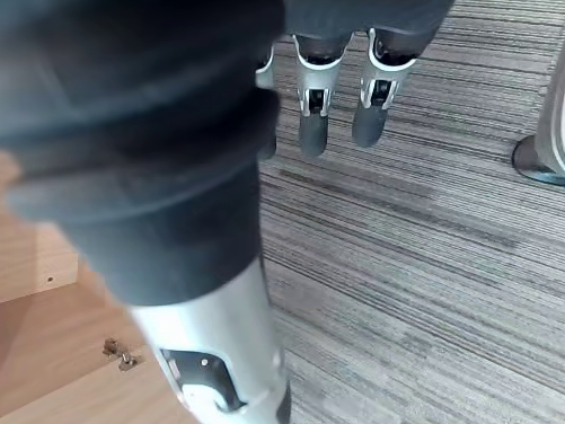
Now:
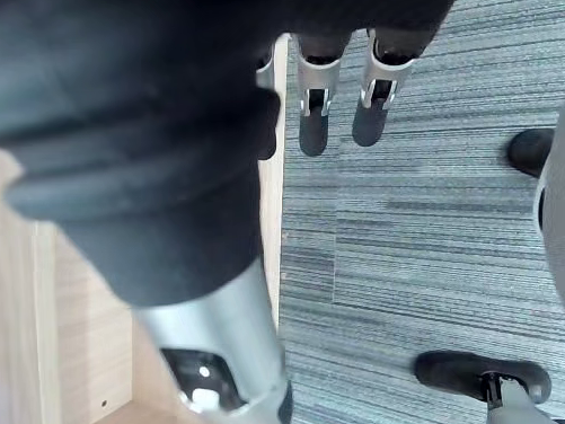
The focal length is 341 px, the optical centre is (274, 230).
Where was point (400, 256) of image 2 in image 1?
[281, 215]
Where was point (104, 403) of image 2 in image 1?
[50, 279]
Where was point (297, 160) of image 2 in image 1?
hidden
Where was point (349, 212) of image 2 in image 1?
hidden
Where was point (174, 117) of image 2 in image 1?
on the gripper
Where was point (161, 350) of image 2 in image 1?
on the gripper
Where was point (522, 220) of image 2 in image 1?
[366, 206]
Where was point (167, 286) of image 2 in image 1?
on the gripper
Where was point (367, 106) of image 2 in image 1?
on the gripper
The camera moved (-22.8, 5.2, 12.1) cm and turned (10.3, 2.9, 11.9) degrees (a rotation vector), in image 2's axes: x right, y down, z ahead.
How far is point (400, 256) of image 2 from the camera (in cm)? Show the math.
In image 1: (281, 215)
Lens distortion: small
Corrected for the turn = (281, 215) rotated by (-10.3, -2.9, -11.9) degrees = (267, 277)
Parallax in x = 267 − 400 = -133 px
Pixels from centre = 267 − 274 = -7 px
Depth = (focal length × move right − pixels from centre × move ahead) / parallax = (341 × (-22.8) − (-7) × 12.1) / (-133) = (-7774.8 − (-84.7)) / (-133) = -7690.1 / (-133) = 57.8 cm
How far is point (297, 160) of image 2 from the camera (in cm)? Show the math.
In image 1: hidden, so can't triangulate
Depth by eye ≈ 64.8 cm
